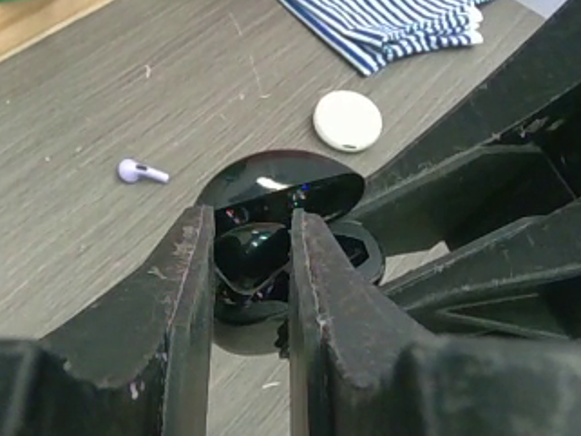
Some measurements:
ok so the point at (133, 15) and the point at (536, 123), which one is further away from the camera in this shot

the point at (133, 15)

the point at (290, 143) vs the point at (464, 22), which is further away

the point at (464, 22)

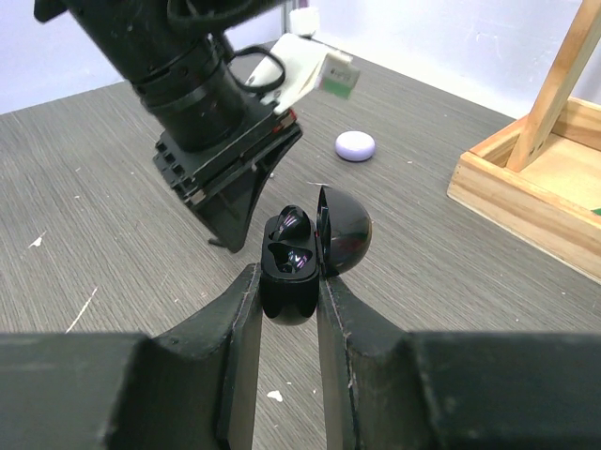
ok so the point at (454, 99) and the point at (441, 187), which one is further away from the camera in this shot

the point at (454, 99)

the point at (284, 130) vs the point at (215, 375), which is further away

the point at (284, 130)

